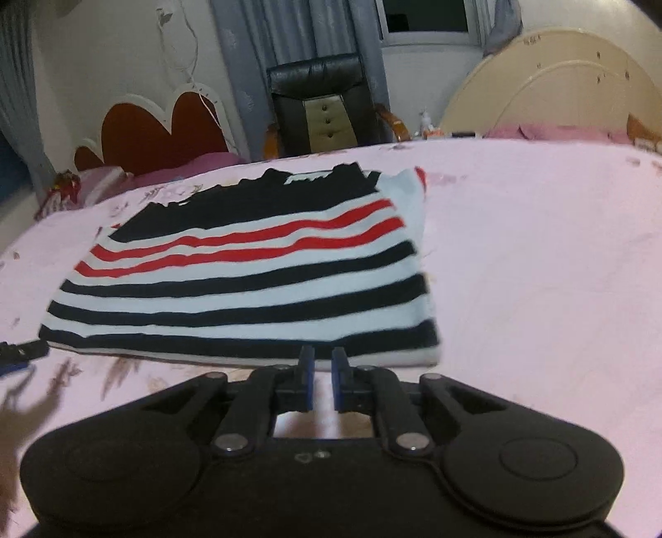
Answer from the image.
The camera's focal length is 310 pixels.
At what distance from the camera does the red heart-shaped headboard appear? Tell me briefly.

1533 millimetres.

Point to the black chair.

(326, 108)

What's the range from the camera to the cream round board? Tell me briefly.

The depth is 1049 millimetres.

